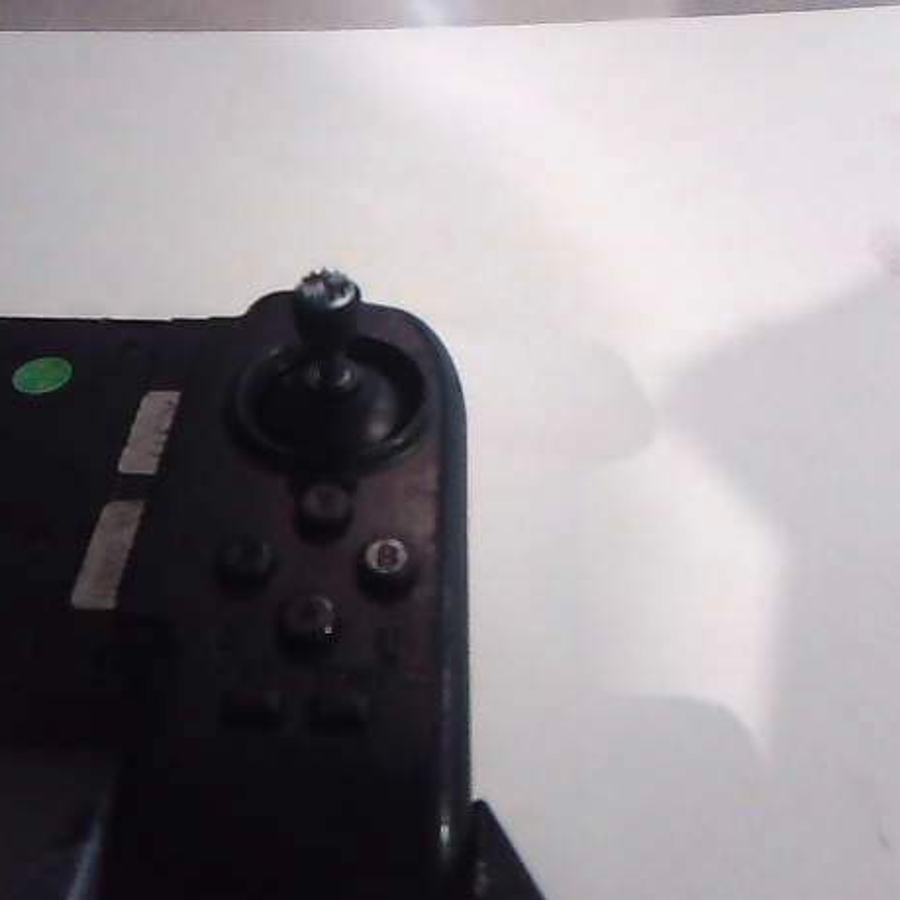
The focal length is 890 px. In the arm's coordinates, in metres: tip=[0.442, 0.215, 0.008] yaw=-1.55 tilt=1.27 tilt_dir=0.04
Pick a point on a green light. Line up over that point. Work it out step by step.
Green light: at (46, 373)
Spot straight below the gripper: (284, 814)
Gap right in the picture: about -0.049 m
Gap up in the picture: about 0.079 m
Picture right, in the arm's axes = (cos(yaw), sin(yaw)) = (cos(-1.55), sin(-1.55)) = (0.021, -1.000)
Picture up, in the arm's axes = (-sin(yaw), cos(yaw)) = (1.000, 0.021)
Move = gap right * picture right + gap up * picture up = -0.049 * (0.021, -1.000) + 0.079 * (1.000, 0.021) = (0.078, 0.051) m
Goal = tip + move = (0.442, 0.215) + (0.078, 0.051) = (0.520, 0.266) m
Length of the move = sqrt(0.078^2 + 0.051^2) = 0.093 m
Already lined up (within 0.02 m)? 0.093 >= 0.02, so no
